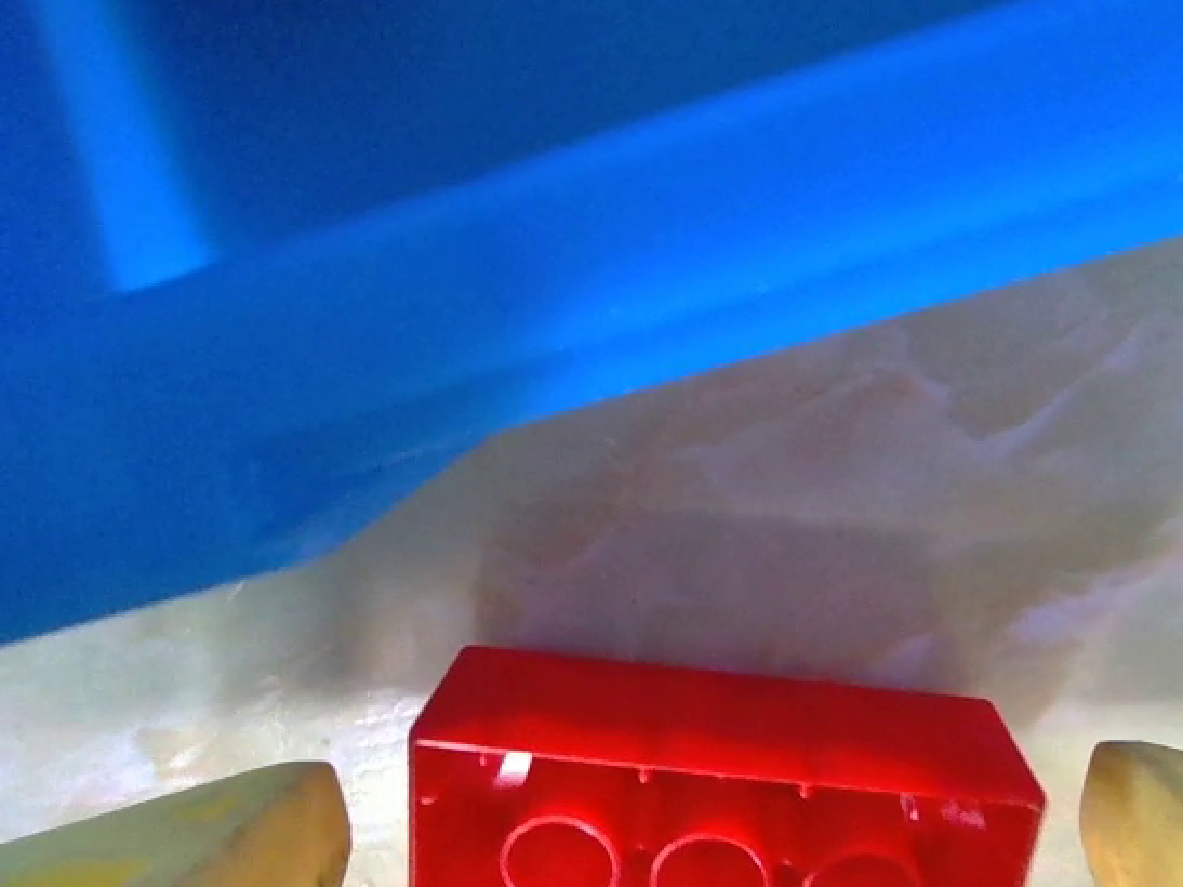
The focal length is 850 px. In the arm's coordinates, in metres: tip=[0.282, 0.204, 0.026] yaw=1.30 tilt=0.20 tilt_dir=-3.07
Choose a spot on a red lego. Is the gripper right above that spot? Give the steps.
Red lego: at (621, 821)
Spot straight below the gripper: (714, 794)
Offset right in the image ≈ -0.009 m
Offset up in the image ≈ 0.000 m
Image right, in the arm's axes = (cos(yaw), sin(yaw)) = (cos(1.30), sin(1.30)) = (0.267, 0.964)
Image up, in the arm's axes = (-sin(yaw), cos(yaw)) = (-0.964, 0.267)
Move = offset right × image right + offset up × image up = -0.009 × (0.267, 0.964) + 0.000 × (-0.964, 0.267) = (-0.002, -0.009) m
Goal = tip + move = (0.282, 0.204) + (-0.002, -0.009) = (0.280, 0.195) m
Distance to move = √((-0.002)² + (-0.009)²) = 0.009 m
Lined up (within 0.02 m)? 0.009 < 0.02, so yes
